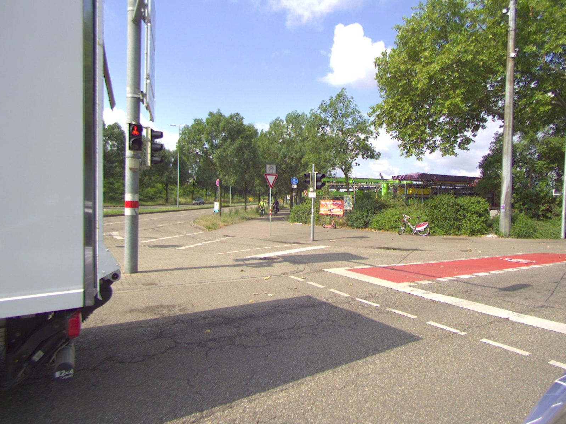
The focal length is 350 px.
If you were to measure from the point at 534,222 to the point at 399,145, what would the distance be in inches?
325

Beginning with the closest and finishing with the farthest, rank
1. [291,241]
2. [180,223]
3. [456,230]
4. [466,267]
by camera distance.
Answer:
[466,267] → [291,241] → [456,230] → [180,223]

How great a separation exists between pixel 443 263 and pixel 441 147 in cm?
1143

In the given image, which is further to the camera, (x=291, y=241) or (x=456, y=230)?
(x=456, y=230)

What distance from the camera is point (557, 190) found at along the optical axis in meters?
20.5

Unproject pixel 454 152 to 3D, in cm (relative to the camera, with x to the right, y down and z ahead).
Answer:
(952, -317, 1946)

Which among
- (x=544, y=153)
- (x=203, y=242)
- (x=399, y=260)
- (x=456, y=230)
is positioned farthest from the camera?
(x=544, y=153)

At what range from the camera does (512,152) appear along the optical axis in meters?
17.6

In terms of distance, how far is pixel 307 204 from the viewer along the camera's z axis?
25.8 meters

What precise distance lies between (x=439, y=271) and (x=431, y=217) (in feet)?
36.5

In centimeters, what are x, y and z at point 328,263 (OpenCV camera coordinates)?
(125, 137, 982)

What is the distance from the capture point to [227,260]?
9.90 metres

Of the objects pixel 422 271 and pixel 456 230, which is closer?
pixel 422 271

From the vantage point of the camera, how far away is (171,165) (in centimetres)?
7223

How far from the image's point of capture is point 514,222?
17.9 meters

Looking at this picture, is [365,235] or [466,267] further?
[365,235]

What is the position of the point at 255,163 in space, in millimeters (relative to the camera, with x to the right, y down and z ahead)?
(-2517, -4164, 31519)

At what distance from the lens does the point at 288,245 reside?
50.2 feet

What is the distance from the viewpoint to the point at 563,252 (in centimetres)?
1340

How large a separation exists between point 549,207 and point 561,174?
93.8 inches

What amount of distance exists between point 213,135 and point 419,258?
19105 mm

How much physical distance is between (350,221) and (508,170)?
8869mm

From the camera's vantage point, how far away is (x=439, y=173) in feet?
86.5
